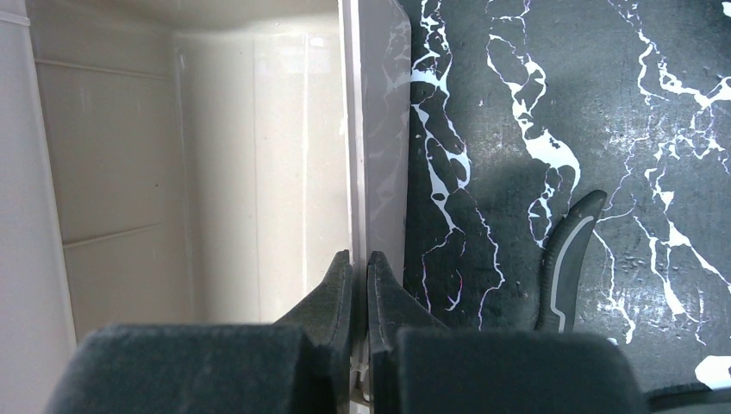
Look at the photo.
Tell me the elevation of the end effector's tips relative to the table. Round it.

0.09 meters.

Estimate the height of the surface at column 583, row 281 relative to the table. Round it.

0.00 meters.

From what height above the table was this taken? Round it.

0.22 meters.

